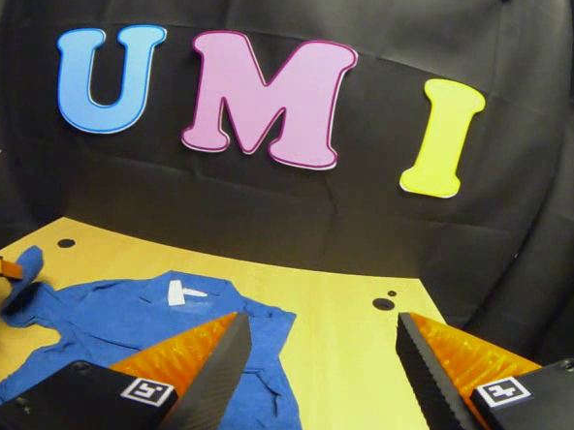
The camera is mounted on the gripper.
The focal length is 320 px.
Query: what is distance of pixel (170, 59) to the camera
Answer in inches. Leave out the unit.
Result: 22.8
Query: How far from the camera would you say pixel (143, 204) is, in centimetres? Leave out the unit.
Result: 76.6
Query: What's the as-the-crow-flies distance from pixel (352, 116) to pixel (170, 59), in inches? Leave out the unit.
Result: 17.4
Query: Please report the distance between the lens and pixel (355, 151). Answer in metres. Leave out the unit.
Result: 0.650
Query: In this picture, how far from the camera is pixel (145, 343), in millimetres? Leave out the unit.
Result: 436
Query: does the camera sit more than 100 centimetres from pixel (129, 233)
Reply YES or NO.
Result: NO
